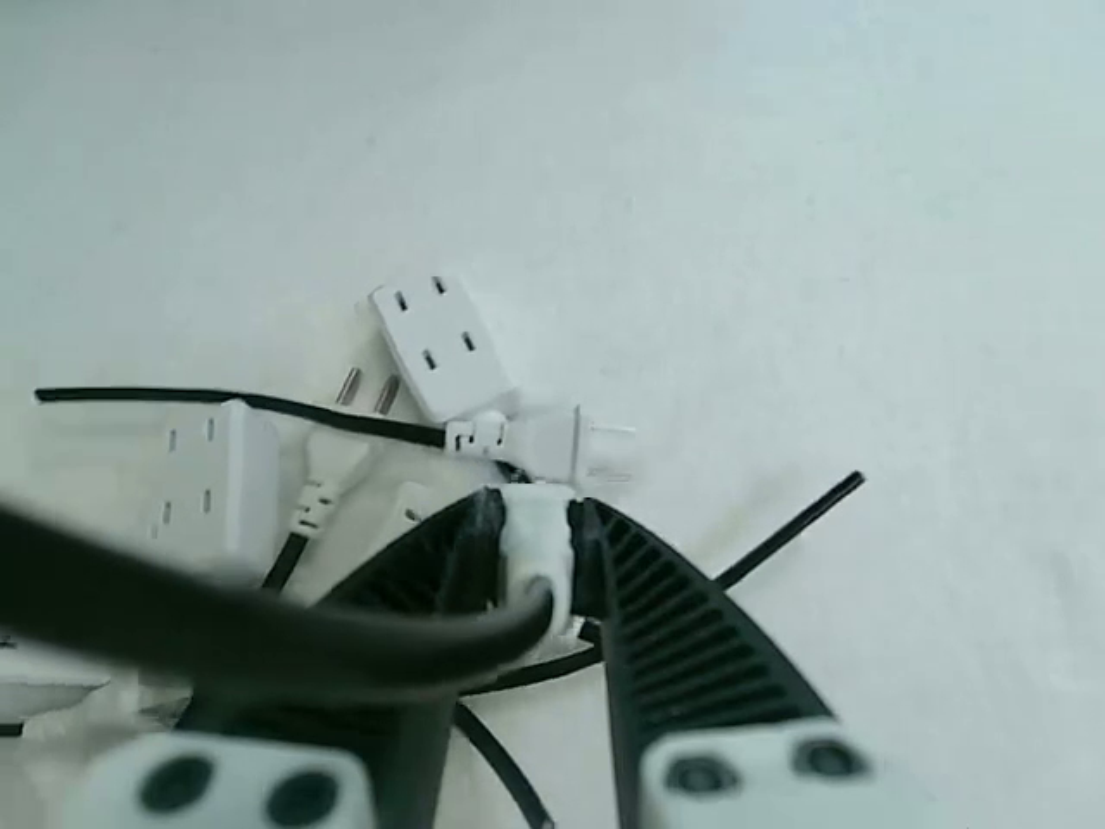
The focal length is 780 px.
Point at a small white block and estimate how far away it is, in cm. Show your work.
Position in the image: (537, 544)
Edge pixels: (505, 561), (574, 561)
Apparent size = 574 - 505 = 69 px
Real size ~ 1.1 cm
Distance = focal length * real size / apparent size = 780 * 1.1 / 69 = 12.4 cm
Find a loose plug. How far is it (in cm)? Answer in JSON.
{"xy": [561, 442], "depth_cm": 21.6}
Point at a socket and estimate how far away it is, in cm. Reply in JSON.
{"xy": [441, 346], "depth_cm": 22.3}
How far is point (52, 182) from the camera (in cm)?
29.0
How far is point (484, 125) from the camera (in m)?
0.286
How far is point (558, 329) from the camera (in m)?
0.244
